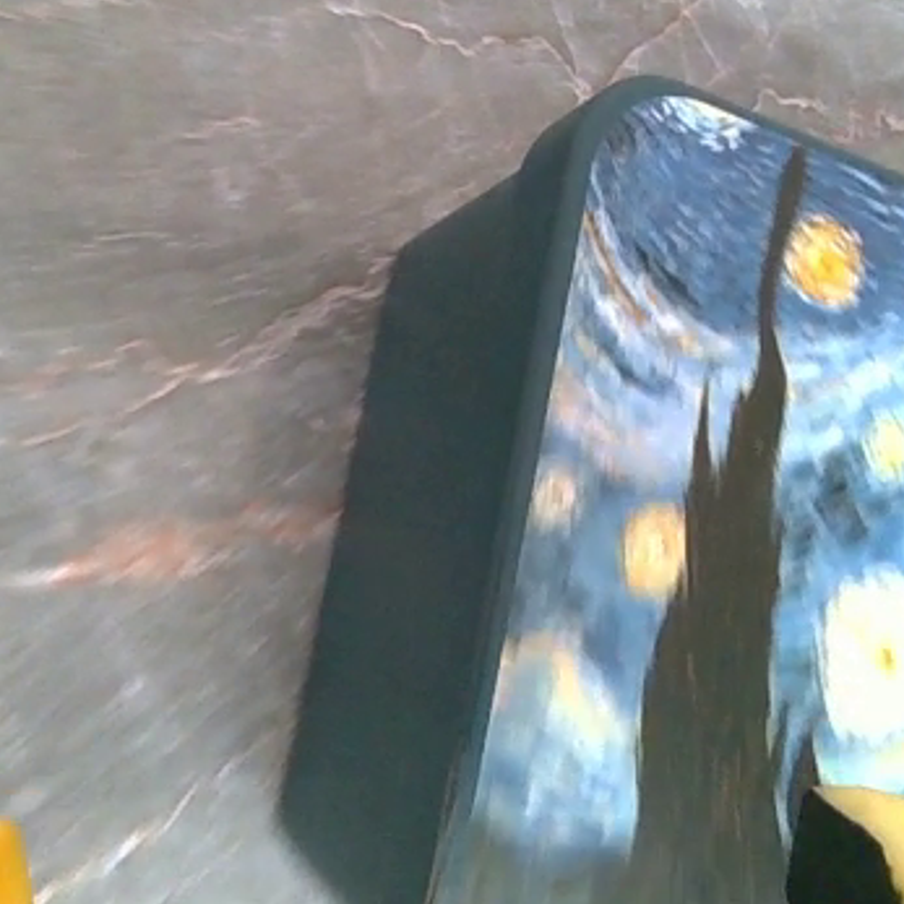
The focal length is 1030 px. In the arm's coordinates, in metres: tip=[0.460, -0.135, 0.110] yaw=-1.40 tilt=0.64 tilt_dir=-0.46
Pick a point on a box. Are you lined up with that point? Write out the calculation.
Box: at (824, 566)
Where the gripper would land, going straight down: (197, 688)
Offset right in the picture ≈ 0.069 m
Offset up in the picture ≈ 0.022 m
Picture right, in the arm's axes = (cos(yaw), sin(yaw)) = (cos(-1.40), sin(-1.40)) = (0.170, -0.985)
Picture up, in the arm's axes = (-sin(yaw), cos(yaw)) = (0.985, 0.170)
Move = offset right × picture right + offset up × picture up = 0.069 × (0.170, -0.985) + 0.022 × (0.985, 0.170) = (0.033, -0.064) m
Goal = tip + move = (0.460, -0.135) + (0.033, -0.064) = (0.493, -0.199) m
Length of the move = √(0.033² + (-0.064)²) = 0.072 m
Lined up (within 0.02 m)? 0.072 ≥ 0.02, so no
